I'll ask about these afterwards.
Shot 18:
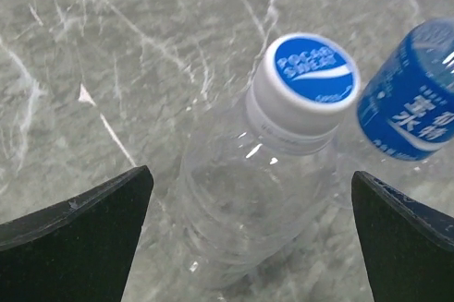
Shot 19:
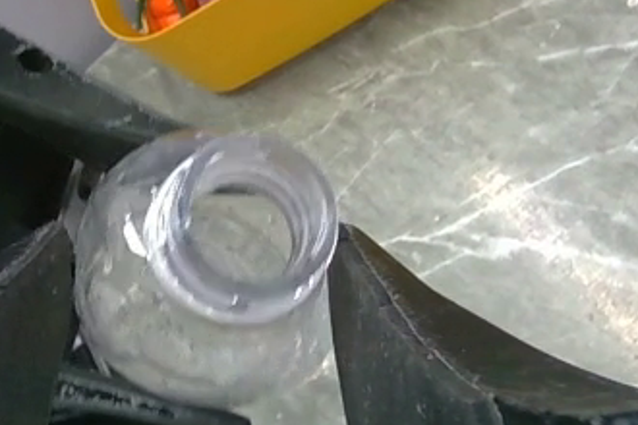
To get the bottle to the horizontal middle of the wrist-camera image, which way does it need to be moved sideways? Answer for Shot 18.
left
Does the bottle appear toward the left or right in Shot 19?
left
